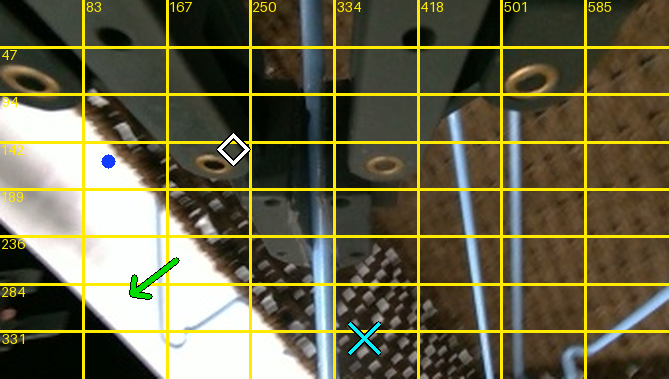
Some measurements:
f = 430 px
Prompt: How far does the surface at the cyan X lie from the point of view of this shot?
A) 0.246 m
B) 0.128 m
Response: A)

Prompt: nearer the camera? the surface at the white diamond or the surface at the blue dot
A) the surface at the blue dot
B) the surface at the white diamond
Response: B)

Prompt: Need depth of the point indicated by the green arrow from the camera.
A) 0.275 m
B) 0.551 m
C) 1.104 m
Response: B)

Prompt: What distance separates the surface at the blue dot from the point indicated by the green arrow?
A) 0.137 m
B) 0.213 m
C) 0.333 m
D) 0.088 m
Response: B)

